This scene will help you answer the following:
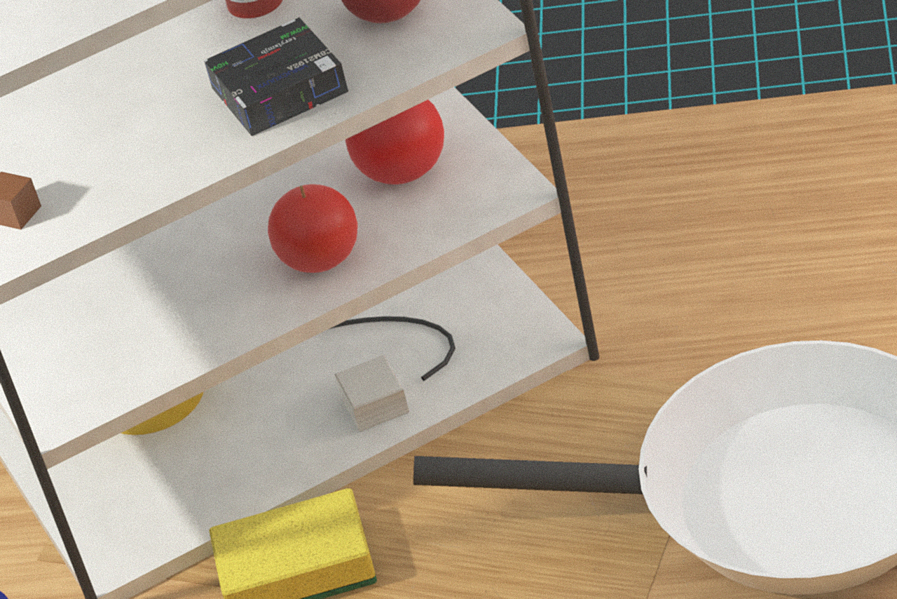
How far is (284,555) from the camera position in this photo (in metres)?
2.03

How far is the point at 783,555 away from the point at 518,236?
1.441 feet

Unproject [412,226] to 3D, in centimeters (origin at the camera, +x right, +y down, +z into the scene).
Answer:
(-2.7, -5.5, 207.1)

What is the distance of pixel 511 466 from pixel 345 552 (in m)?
0.14

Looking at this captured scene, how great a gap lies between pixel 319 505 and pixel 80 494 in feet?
0.68

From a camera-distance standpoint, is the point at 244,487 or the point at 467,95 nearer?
the point at 244,487

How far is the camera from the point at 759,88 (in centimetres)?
365.8

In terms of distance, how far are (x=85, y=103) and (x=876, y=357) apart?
620 mm

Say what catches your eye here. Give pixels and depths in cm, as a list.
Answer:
- pan (753, 467): 205.5 cm
- block (17, 200): 188.8 cm

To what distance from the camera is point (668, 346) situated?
2.17 m

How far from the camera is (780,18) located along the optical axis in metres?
3.76

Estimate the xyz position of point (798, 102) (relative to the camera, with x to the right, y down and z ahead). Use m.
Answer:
(0.303, -0.171, 2.373)

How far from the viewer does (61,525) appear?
1996 mm

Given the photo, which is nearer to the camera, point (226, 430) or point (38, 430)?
point (38, 430)

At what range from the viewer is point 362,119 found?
1.93 metres

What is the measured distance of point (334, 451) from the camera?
2.13 m

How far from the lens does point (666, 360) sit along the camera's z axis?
7.096ft
